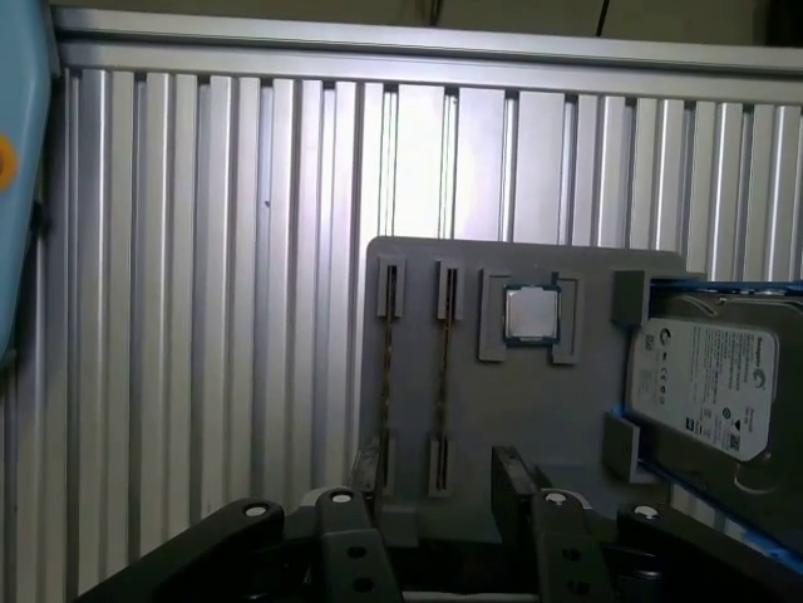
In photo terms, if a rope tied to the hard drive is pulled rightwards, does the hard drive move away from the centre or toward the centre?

away from the centre

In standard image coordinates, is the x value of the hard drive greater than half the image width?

yes

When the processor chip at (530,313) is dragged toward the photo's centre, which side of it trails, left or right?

right

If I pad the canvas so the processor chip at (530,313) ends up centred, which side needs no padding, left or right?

left

